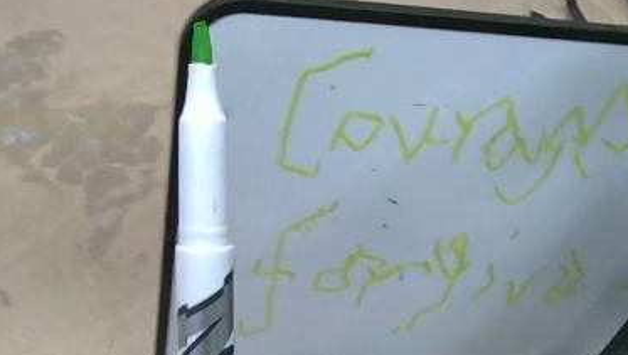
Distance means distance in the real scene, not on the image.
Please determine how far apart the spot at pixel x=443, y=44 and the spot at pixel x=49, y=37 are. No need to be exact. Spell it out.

thirty-two centimetres

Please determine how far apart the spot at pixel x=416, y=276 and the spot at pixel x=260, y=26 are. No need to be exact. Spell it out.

fifteen centimetres

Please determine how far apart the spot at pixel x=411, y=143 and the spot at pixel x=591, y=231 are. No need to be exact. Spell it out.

eleven centimetres

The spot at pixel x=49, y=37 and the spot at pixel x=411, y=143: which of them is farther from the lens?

the spot at pixel x=49, y=37

